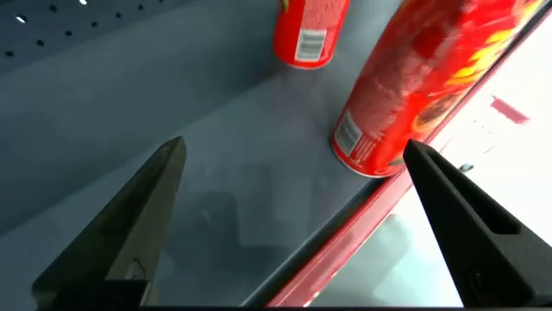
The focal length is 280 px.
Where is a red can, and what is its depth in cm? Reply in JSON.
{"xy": [311, 18], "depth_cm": 24.3}
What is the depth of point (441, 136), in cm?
27.8
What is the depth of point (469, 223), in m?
0.085
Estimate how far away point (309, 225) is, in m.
0.209
